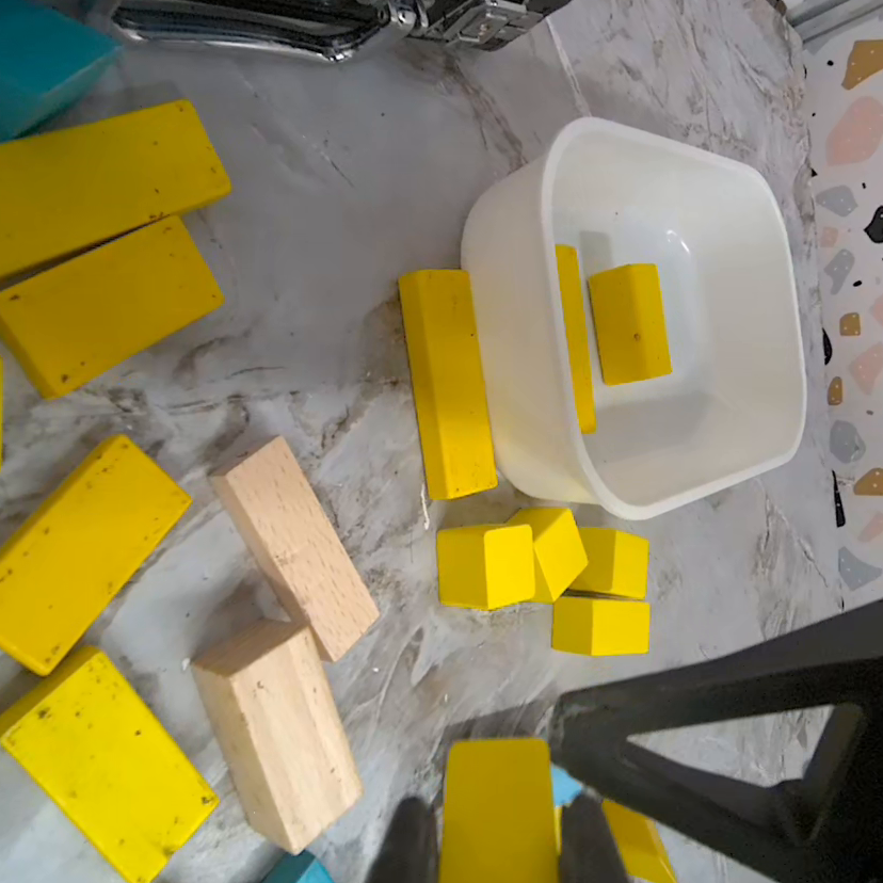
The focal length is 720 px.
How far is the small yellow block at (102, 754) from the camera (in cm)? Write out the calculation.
Physical span ~ 6.2 cm
Endpoints: (38, 683), (183, 843)
Apparent span = sqrt((183 - 38)**2 + (843 - 683)**2) = 216 px
Depth = focal length * physical span / apparent span = 720 * 6.2 / 216 = 20.7 cm
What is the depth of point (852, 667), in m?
0.136
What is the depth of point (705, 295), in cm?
47.9
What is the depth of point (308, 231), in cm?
27.6
